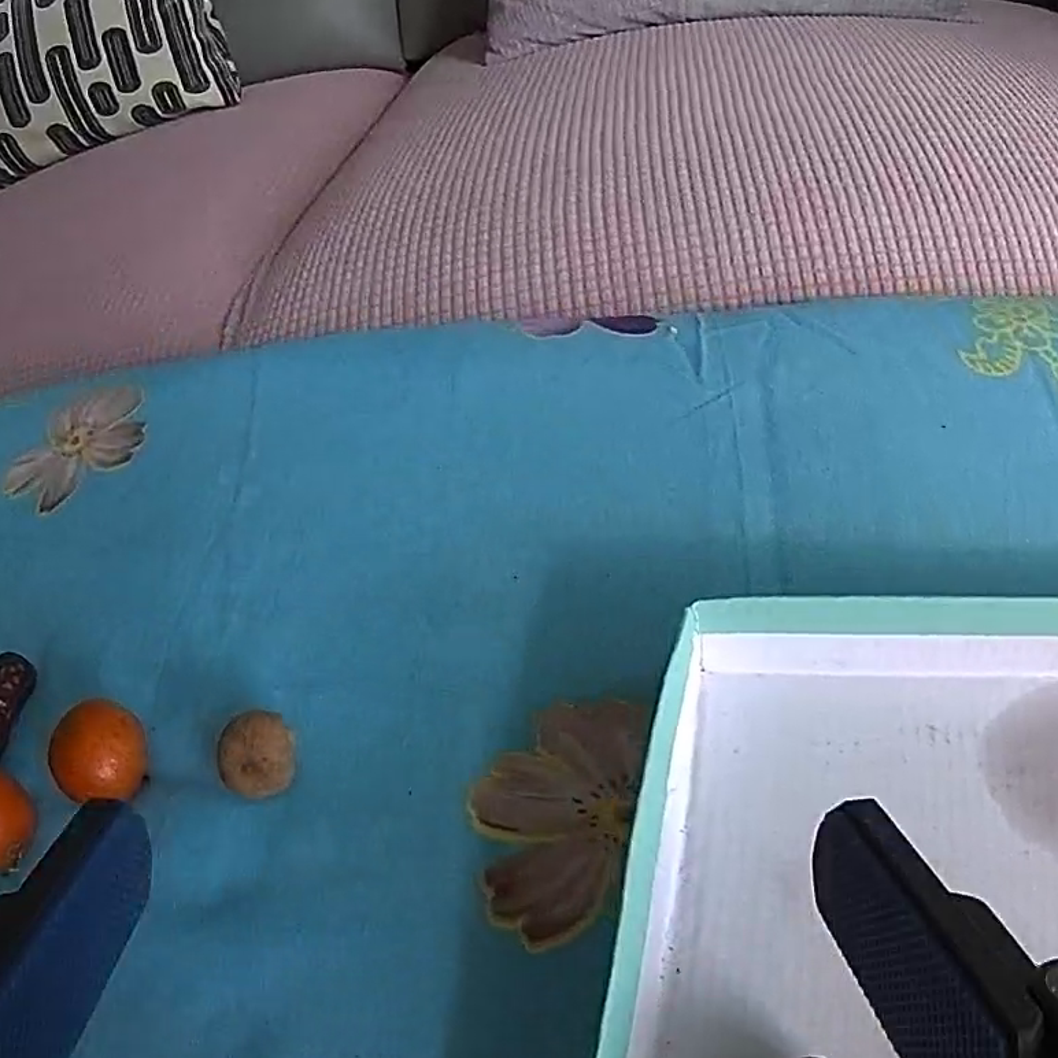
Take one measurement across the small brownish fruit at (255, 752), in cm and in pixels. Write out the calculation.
Actual size ≈ 2.6 cm
Edges: (255, 710), (255, 798)
Size in the image = 798 - 710 = 88 px
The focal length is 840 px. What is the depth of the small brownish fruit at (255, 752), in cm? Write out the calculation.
Depth = focal length × actual size / size in the image = 840 × 2.6 / 88 = 24.8 cm
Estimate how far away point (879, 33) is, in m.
0.475
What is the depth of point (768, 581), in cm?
24.4
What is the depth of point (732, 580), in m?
0.248
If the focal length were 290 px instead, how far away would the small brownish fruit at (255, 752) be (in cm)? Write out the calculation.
Depth = focal length × actual size / size in the image = 290 × 2.6 / 88 = 8.6 cm
